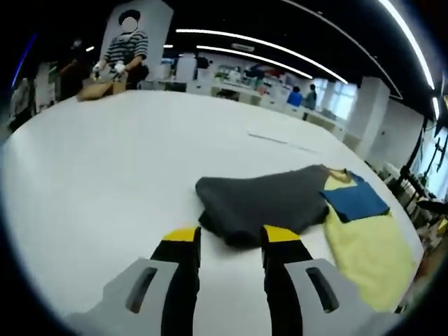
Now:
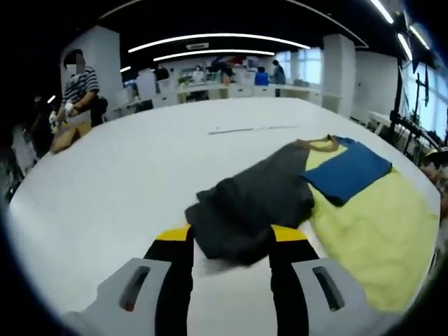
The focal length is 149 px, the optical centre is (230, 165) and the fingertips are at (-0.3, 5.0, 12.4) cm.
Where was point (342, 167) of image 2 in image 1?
[351, 196]
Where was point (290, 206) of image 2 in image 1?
[310, 210]
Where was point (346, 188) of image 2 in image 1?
[352, 212]
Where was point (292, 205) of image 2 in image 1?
[312, 210]
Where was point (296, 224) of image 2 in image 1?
[309, 224]
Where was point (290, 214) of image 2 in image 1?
[309, 216]
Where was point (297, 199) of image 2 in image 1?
[317, 206]
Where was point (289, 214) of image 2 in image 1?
[308, 215]
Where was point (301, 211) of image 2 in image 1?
[318, 215]
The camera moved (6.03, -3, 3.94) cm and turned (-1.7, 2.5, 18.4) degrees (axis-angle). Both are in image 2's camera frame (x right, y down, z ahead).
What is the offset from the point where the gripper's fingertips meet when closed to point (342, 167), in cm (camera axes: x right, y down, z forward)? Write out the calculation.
Match in image 1: (351, 196)
Lens distortion: too large to triangulate
Depth ≈ 23.3 cm
Right of the camera ≈ 22.2 cm
Down from the camera ≈ 0.5 cm
Offset = (right, down, depth) - fingertips = (22.2, 0.5, 23.3) - (-0.3, 5.0, 12.4) = (22.5, -4.5, 10.9) cm
If I closed now, would that point be between the fingertips? no
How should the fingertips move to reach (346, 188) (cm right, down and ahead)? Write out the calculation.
Match in image 1: (352, 212)
Lens distortion: too large to triangulate
Depth ≈ 18.6 cm
Right of the camera ≈ 19.1 cm
Down from the camera ≈ 3.9 cm
Offset = (right, down, depth) - fingertips = (19.1, 3.9, 18.6) - (-0.3, 5.0, 12.4) = (19.4, -1.1, 6.2) cm
If I closed now, would that point be between the fingertips? no
